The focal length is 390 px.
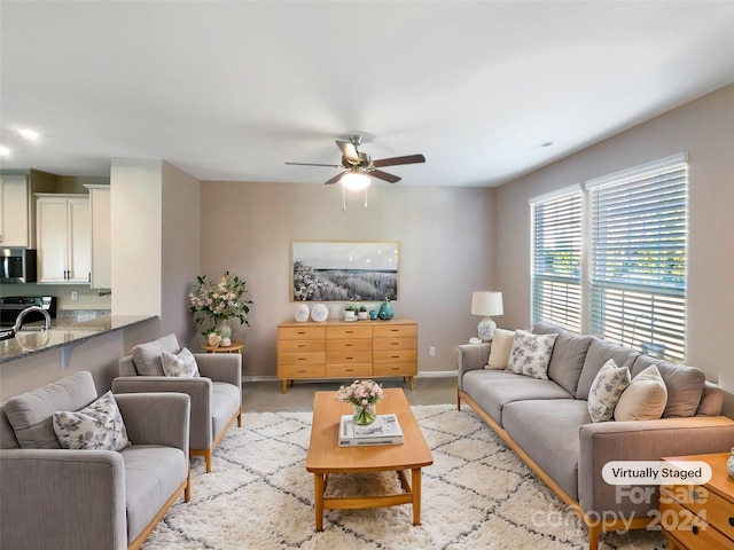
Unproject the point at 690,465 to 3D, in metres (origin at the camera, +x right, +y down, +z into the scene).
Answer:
(1.58, 0.93, 1.89)

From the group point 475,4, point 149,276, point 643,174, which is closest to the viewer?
point 475,4

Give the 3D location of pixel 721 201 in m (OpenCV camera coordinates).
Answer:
(2.12, -0.44, 2.32)

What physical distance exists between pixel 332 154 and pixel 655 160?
258 cm

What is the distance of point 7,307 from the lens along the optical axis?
14.9 ft

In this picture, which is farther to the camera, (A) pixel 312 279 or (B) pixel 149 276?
(A) pixel 312 279

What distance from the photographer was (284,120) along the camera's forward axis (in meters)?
2.83

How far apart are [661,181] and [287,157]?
3111mm

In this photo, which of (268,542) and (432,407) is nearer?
(268,542)

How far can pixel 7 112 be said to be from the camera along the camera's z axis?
269 centimetres

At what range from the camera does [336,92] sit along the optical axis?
237 centimetres

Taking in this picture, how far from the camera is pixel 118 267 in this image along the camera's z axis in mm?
3920

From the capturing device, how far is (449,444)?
10.6 feet

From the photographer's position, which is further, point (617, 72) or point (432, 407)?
point (432, 407)

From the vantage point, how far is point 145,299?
12.9 ft

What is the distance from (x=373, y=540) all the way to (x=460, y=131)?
2.85 meters

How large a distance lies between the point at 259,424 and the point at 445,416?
1.80m

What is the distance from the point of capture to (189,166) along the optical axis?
426 centimetres

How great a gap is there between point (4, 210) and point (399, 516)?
5185 mm

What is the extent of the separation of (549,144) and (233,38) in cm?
277

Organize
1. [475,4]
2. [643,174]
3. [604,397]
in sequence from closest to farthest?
[475,4] < [604,397] < [643,174]

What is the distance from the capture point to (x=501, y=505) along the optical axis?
2.41 m

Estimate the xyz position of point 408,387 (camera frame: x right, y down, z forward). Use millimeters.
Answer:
(525, 1416, 4859)
